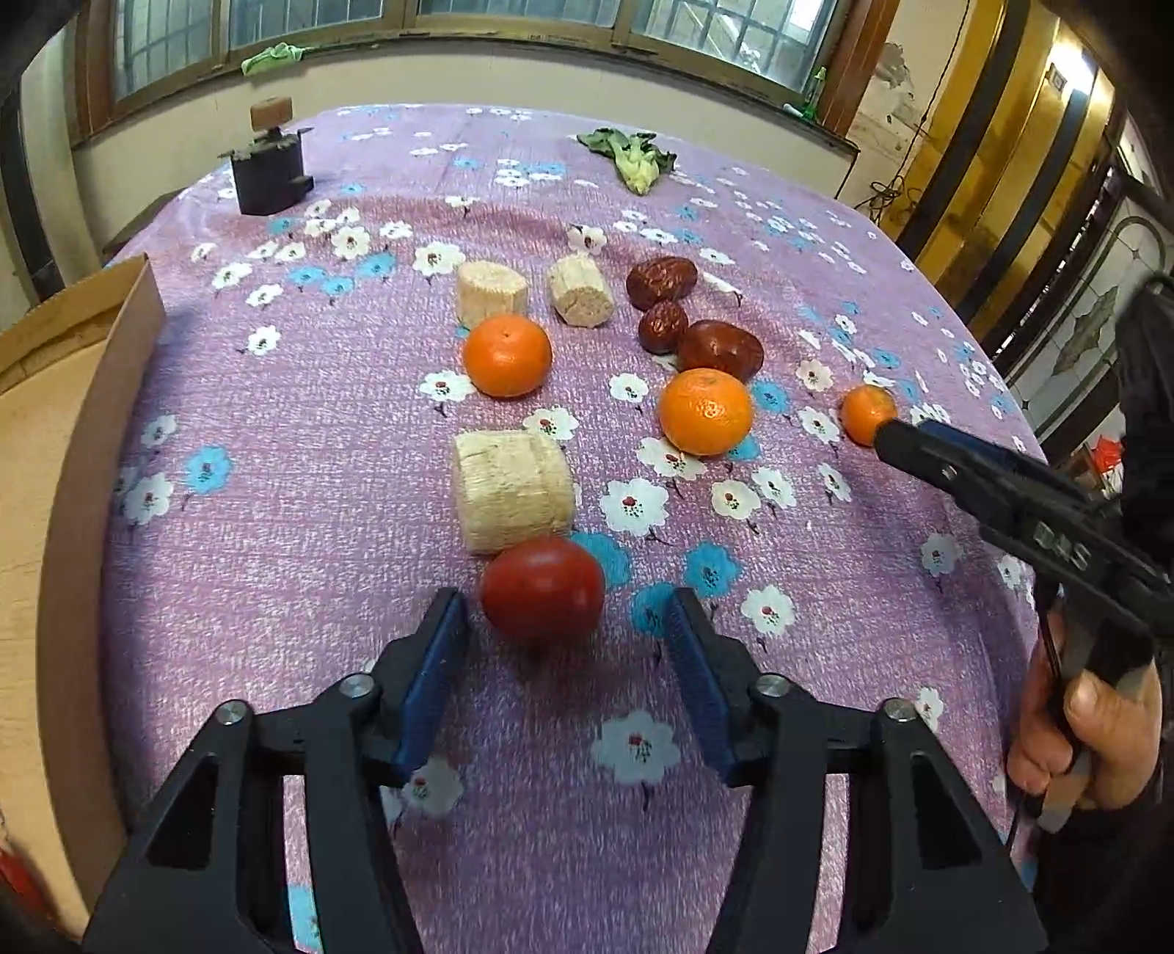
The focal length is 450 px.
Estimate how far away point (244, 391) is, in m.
0.153
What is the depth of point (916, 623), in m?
0.148
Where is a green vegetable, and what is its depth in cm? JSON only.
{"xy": [637, 160], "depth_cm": 33.8}
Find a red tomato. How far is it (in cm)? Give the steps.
Location: (544, 588)
Endpoints: (482, 598), (603, 585)
Span in pixels = √((603 - 482)² + (598 - 585)²) = 122 px
Physical span ≈ 3.1 cm
Depth = focal length × physical span / span in pixels = 450 × 3.1 / 122 = 11.4 cm
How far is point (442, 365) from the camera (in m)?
0.178
